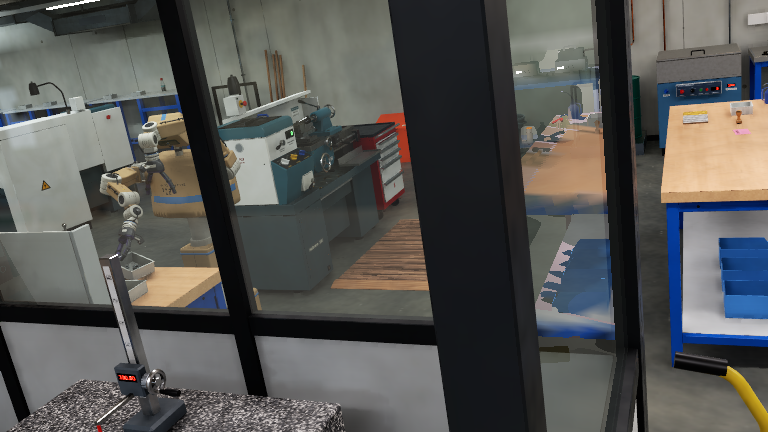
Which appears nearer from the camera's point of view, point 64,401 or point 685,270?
point 64,401

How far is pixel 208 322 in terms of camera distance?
2.090 m

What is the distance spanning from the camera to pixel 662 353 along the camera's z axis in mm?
3495

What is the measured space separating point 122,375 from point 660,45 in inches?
270.92

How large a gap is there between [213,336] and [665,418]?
1991mm

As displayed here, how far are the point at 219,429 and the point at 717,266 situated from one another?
316.4cm

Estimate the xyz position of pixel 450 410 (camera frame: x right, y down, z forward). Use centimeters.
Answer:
(4.9, 14.2, 51.5)

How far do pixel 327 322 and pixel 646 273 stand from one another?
307.0cm

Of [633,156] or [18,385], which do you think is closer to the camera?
[633,156]

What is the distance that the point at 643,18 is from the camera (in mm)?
7243

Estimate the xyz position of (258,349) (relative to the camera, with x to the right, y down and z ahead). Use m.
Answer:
(-0.368, 0.391, 2.063)

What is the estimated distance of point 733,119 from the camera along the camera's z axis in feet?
13.782

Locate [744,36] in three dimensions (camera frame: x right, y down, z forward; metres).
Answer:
(3.560, -1.773, 6.957)

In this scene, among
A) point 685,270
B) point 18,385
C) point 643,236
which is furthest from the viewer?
point 643,236

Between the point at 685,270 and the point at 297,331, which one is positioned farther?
the point at 685,270

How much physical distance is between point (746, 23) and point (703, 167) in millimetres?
4411

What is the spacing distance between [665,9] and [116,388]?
6759mm

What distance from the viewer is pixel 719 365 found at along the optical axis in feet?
4.237

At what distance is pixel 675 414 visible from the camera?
3017mm

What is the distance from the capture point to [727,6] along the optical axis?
6.927 meters

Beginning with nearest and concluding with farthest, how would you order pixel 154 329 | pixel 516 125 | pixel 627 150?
pixel 516 125, pixel 627 150, pixel 154 329

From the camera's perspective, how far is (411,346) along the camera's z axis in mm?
1857

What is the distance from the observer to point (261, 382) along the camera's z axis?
2.083m
